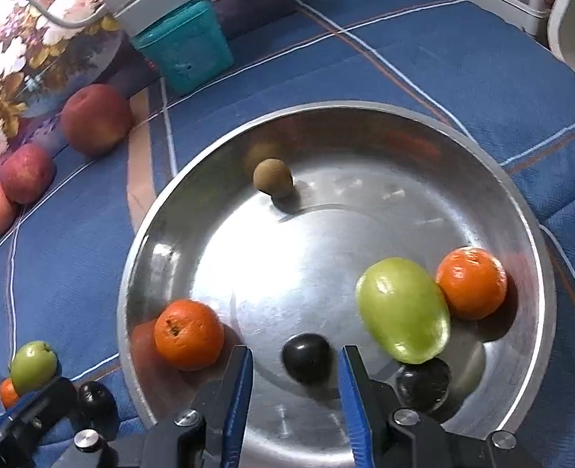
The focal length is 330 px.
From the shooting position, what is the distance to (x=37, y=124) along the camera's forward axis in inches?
12.77

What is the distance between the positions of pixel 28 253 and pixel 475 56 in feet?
1.611

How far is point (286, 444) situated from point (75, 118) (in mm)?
331

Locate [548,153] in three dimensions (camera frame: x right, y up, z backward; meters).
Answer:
(0.186, 0.065, -0.180)

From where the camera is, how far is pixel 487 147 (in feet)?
0.637

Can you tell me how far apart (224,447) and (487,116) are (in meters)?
0.259

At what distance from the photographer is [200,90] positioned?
30.6 cm

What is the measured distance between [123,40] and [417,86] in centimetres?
32.2

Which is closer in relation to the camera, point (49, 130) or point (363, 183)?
point (363, 183)

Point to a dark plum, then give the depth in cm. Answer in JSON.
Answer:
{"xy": [306, 358], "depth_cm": 15.3}

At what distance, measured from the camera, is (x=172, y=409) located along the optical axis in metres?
0.151

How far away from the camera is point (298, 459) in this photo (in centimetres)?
13.8

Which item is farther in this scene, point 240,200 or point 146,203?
point 146,203

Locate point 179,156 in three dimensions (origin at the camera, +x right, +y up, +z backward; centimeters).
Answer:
(-8.8, 6.5, -25.7)

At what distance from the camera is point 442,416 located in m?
0.129

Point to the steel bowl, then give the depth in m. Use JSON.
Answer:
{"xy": [531, 245], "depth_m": 0.129}

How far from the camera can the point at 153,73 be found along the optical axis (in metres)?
0.352

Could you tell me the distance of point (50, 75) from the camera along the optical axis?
0.959ft
